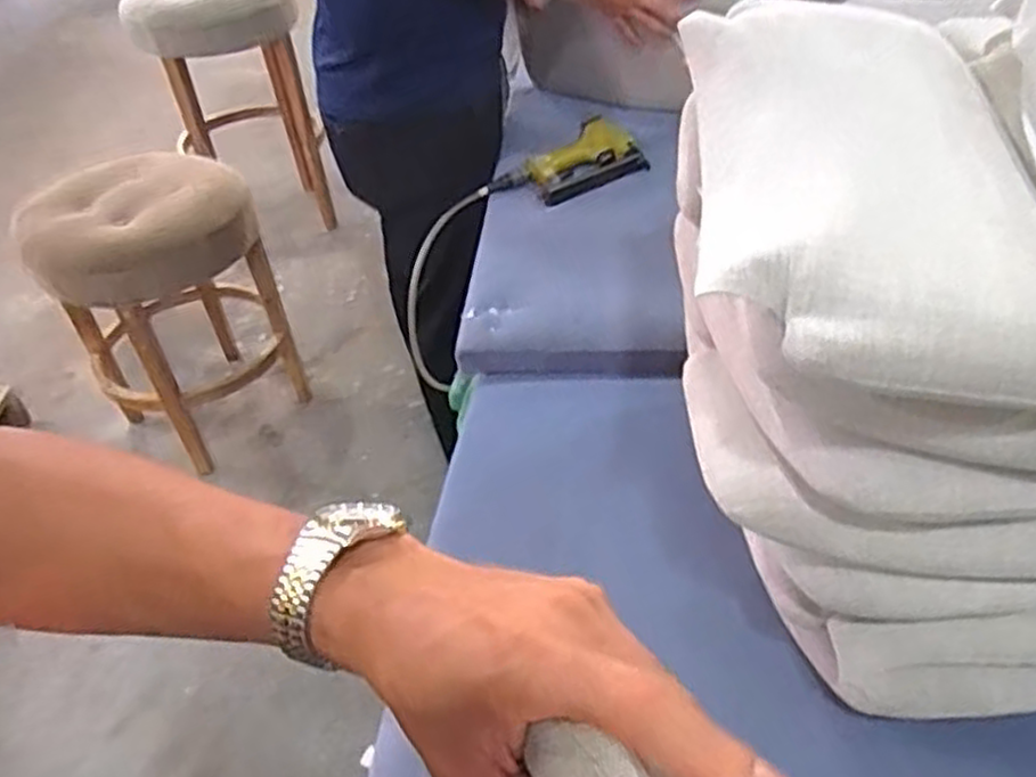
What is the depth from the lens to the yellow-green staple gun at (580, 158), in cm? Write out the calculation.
Opposite edges: (490, 193), (631, 135)
Real size parallel to the image plane ≈ 22.9 cm
Size in the image = √((631 − 490)² + (193 − 135)²) = 152 px
Focal length ≈ 820 px
Distance = focal length × real size / size in the image = 820 × 22.9 / 152 = 123.5 cm
